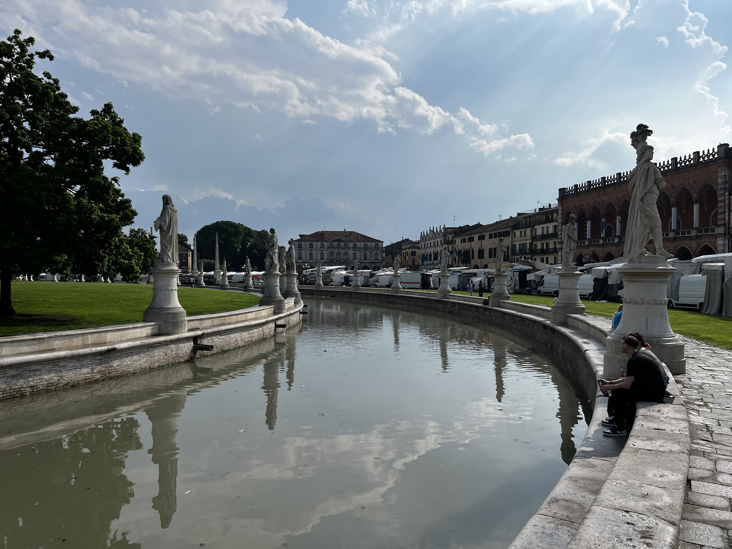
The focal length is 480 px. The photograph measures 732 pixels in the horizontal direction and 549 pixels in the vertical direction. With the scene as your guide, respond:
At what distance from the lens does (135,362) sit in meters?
11.6

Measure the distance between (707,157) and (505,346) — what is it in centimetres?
3595

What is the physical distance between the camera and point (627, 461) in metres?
3.90

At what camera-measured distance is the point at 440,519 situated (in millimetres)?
4965

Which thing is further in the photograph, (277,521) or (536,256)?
(536,256)

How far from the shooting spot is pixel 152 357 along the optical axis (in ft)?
40.1

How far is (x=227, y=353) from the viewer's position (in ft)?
50.7

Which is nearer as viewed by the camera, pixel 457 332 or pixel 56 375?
pixel 56 375

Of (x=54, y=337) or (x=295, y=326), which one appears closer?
(x=54, y=337)

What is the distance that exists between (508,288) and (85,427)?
35.9 m

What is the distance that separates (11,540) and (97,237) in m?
10.2

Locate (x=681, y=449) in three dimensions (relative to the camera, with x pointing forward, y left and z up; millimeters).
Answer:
(4105, -2677, -1483)

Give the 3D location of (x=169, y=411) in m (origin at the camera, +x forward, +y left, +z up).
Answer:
(8.95, 3.62, -2.54)

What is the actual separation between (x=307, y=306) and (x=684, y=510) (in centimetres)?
3521

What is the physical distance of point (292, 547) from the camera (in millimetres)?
4488

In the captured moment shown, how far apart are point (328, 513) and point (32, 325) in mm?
11131

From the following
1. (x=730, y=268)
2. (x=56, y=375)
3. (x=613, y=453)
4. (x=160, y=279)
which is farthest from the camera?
(x=730, y=268)

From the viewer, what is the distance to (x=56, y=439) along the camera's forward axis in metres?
7.28

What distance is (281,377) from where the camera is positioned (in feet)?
39.9

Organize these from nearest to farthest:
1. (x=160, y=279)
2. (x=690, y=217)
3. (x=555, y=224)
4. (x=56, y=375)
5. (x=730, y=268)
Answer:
(x=56, y=375) → (x=160, y=279) → (x=730, y=268) → (x=690, y=217) → (x=555, y=224)

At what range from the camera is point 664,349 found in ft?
25.1

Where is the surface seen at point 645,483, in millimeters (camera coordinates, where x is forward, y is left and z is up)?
(3465, -1997, -1497)

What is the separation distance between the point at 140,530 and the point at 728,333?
1509cm
